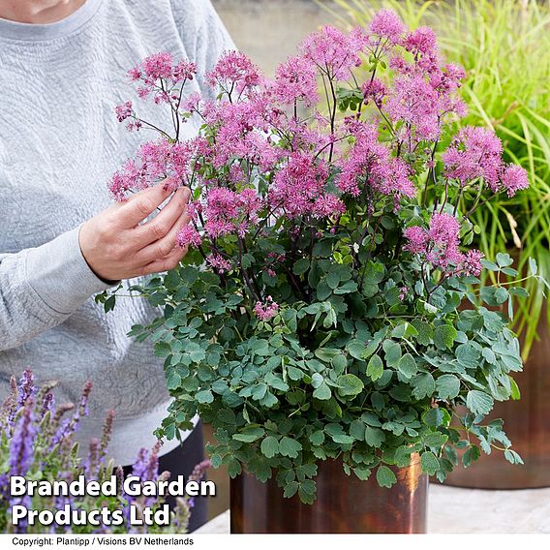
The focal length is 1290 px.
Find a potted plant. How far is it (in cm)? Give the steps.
Location: (330, 279)
Edge pixels: (307, 39), (353, 531)
Size in pixels = √((353 − 307)² + (531 − 39)²) = 494 px
Physical size ≈ 57.0 cm
Distance = focal length × physical size ÷ size in pixels = 1290 × 57.0 ÷ 494 = 148.8 cm
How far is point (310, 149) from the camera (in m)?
1.473
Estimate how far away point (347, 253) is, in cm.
153.3
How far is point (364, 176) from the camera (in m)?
1.458
